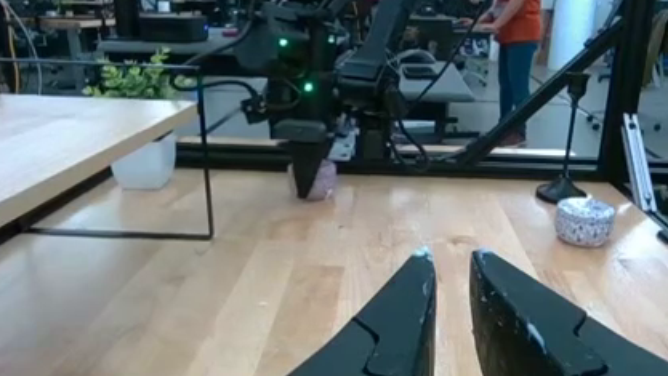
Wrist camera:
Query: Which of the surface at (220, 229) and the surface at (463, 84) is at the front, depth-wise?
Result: Going with the surface at (220, 229).
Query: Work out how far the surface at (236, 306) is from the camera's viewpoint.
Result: The surface at (236, 306) sits about 44.8 centimeters away.
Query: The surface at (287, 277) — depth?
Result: The surface at (287, 277) sits about 49.3 centimeters away.
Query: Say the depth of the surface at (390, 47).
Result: Around 73.6 centimeters.
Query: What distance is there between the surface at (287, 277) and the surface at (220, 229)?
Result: roughly 13.7 centimeters
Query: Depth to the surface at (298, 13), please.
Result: Depth: 61.7 centimeters.
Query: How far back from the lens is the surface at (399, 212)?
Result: I'd estimate 63.7 centimeters.
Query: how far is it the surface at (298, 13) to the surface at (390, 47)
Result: Straight line: 17.0 centimeters.
